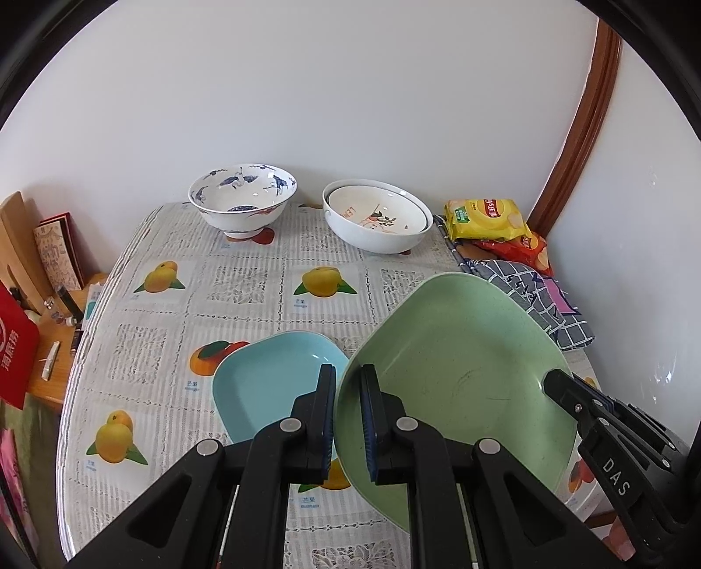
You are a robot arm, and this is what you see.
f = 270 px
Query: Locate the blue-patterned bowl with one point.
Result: (242, 203)
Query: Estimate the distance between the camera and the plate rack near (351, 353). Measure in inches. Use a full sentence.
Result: I can't see the plate rack here.
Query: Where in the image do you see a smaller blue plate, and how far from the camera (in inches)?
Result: (262, 385), 10.3 inches
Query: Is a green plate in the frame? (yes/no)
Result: yes
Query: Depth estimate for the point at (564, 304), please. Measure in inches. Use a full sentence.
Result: In this image, the depth of the point at (564, 304) is roughly 16.6 inches.
